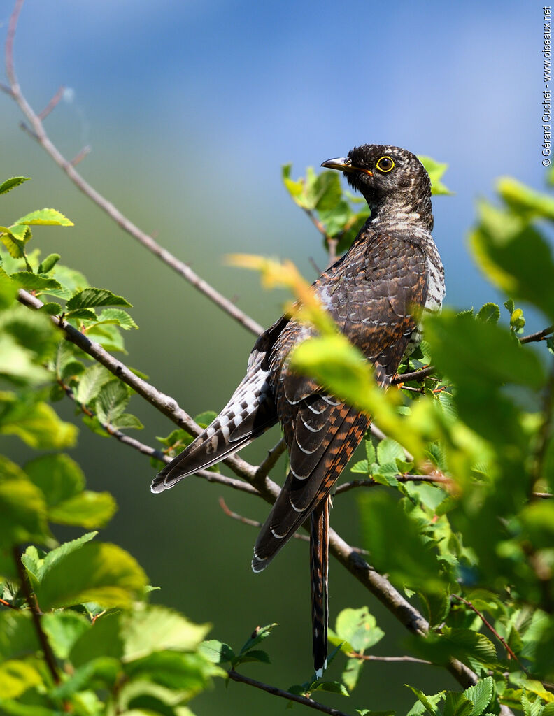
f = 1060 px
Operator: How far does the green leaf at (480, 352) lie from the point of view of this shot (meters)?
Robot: 0.475 m.
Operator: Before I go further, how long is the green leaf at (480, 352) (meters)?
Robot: 0.057 m.
